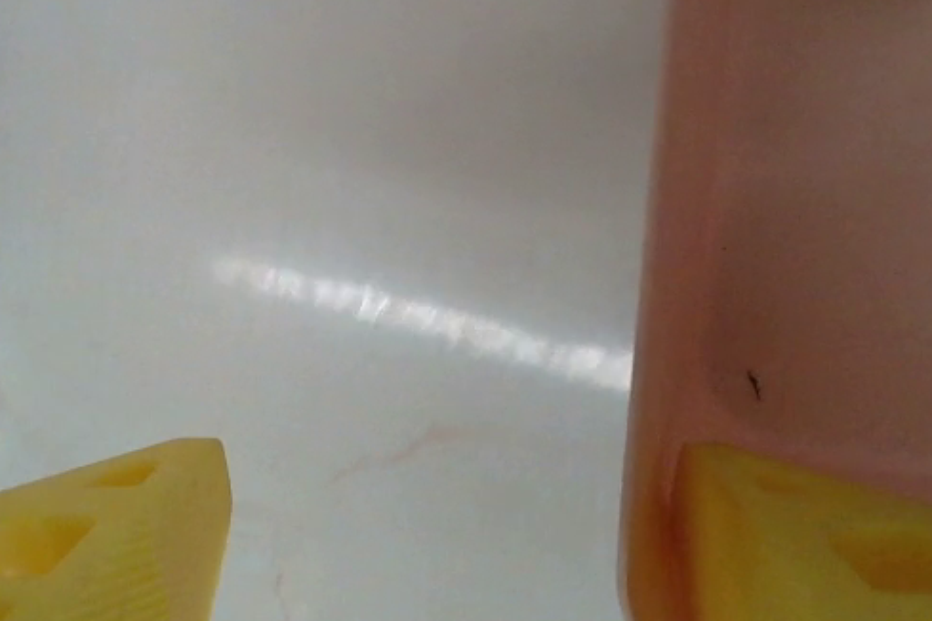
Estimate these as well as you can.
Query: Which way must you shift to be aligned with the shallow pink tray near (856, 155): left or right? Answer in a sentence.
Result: To grasp the shallow pink tray near (856, 155), the jaws have to slide right.
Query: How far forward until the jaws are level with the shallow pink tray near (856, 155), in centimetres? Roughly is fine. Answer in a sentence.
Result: The fingertips would draw even with the shallow pink tray near (856, 155) after a forward move of 2 cm.
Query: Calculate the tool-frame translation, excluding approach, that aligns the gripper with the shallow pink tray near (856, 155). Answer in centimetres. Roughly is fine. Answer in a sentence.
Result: The sideways and vertical offset from the gripper's axis to the shallow pink tray near (856, 155) is 5 cm to the right and 4 cm up.
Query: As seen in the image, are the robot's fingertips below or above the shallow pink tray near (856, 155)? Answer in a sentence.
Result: In the image, the robot's fingertips are below the shallow pink tray near (856, 155).
